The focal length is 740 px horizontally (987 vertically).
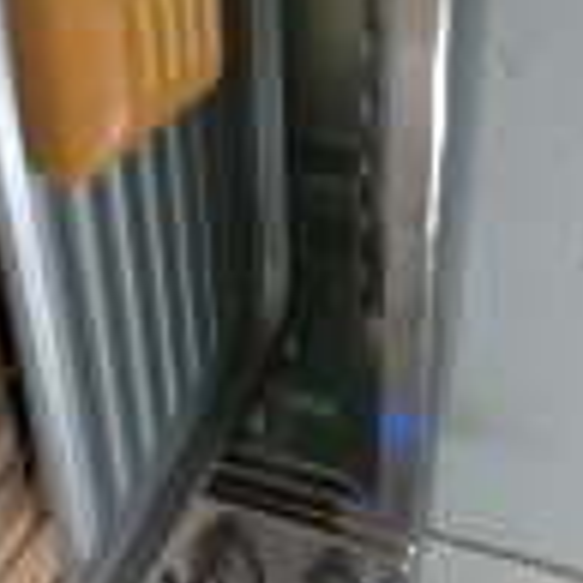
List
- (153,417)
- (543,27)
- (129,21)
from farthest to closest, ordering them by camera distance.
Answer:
(543,27) > (153,417) > (129,21)

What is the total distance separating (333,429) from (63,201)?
0.181 meters

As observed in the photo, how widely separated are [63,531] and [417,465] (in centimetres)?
15.6

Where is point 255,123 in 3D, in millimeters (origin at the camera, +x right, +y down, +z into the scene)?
(-20, -69, 406)

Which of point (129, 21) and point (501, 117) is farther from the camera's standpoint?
point (501, 117)

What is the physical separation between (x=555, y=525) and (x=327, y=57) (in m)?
0.735

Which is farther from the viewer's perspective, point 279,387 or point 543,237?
point 543,237

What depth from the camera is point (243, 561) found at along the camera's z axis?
0.371 m

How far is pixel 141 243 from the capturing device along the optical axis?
30.5 centimetres

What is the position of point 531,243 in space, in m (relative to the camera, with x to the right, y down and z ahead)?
(0.324, -0.048, 0.996)

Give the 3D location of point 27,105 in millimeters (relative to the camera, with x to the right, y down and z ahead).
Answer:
(-80, -42, 232)

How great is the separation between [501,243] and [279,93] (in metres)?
0.677

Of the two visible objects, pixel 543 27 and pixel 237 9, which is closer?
pixel 237 9

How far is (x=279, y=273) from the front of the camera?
43.6cm

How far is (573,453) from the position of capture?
40.34 inches

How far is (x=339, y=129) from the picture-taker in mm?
539

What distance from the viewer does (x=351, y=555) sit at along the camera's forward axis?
35.6 centimetres

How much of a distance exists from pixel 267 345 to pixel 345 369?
0.045 m

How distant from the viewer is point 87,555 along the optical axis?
0.288m

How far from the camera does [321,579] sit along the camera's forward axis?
14.12 inches

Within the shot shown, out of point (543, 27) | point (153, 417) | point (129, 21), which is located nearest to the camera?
point (129, 21)

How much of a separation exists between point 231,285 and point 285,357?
5.4 cm

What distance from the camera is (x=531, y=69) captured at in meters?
0.960
